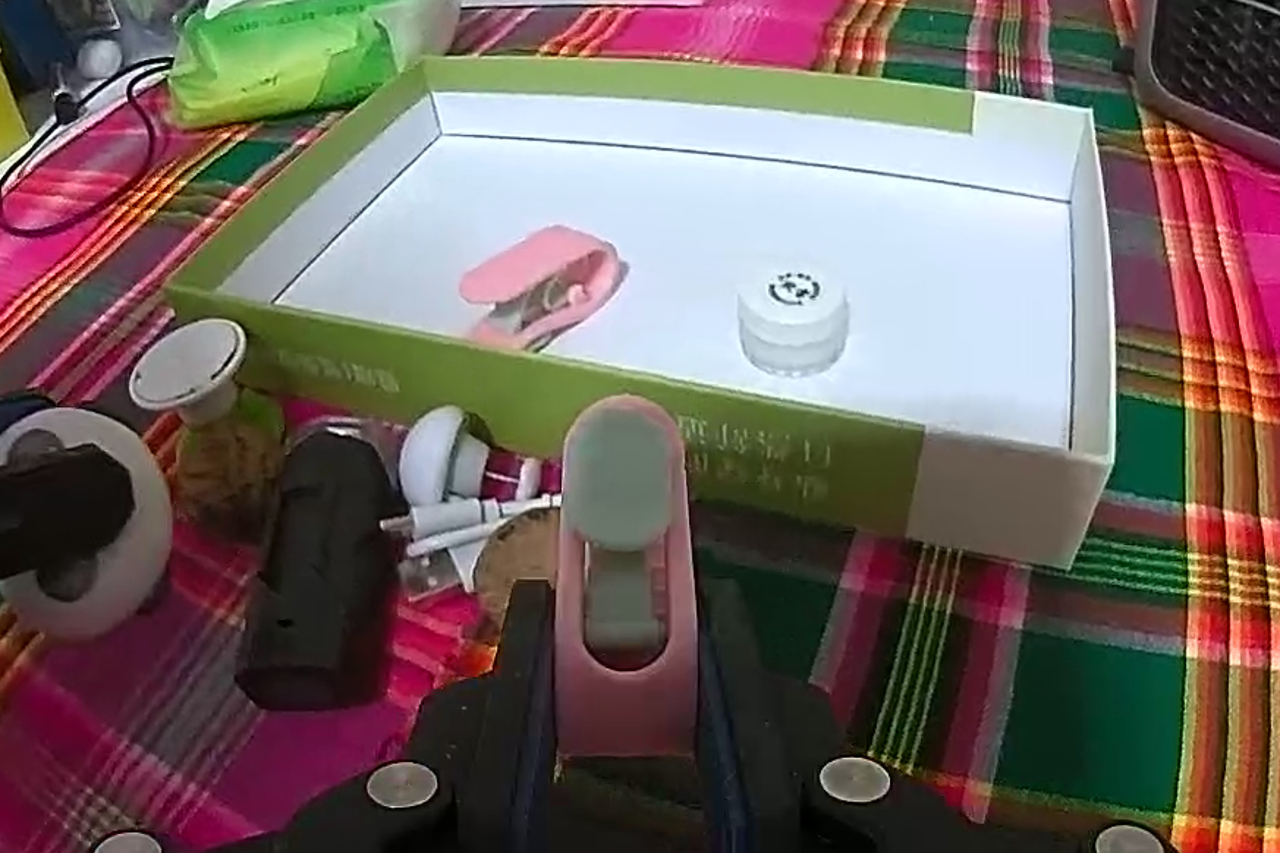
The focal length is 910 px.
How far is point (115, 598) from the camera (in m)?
0.15
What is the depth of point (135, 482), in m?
0.15
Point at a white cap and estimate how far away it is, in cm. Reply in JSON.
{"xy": [793, 308], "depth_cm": 21.7}
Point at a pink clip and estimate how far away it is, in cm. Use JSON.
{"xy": [549, 282], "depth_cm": 23.4}
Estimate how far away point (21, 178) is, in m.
0.41
